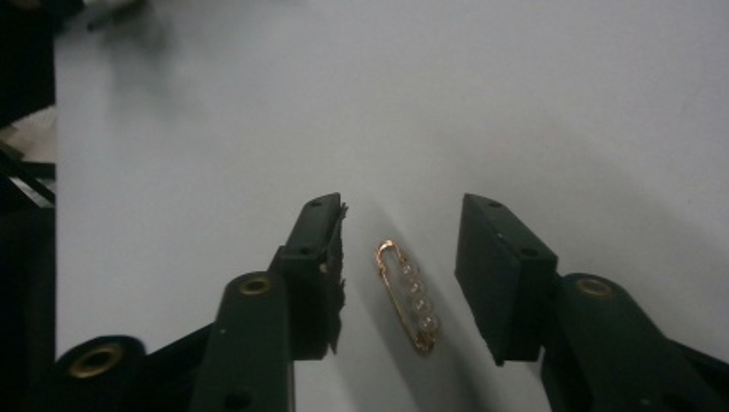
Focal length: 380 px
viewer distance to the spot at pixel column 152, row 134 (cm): 20
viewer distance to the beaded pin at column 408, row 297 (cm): 12
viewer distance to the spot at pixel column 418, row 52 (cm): 18
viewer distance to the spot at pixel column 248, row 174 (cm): 17
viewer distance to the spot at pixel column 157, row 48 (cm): 24
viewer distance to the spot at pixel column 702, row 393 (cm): 5
